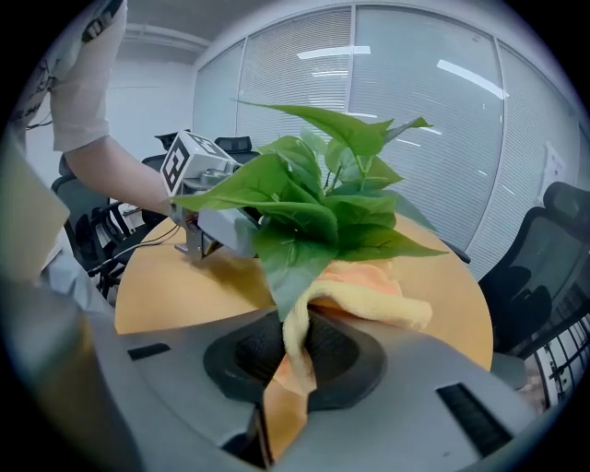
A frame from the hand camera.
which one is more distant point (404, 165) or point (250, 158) point (250, 158)
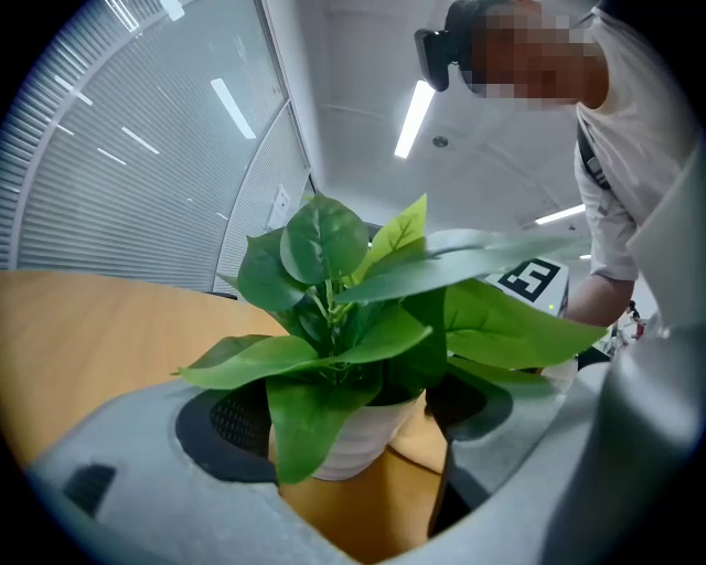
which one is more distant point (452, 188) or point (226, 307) point (452, 188)
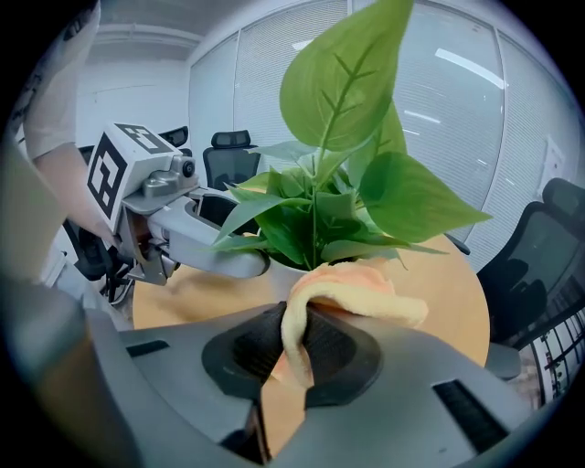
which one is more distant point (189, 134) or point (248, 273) point (189, 134)
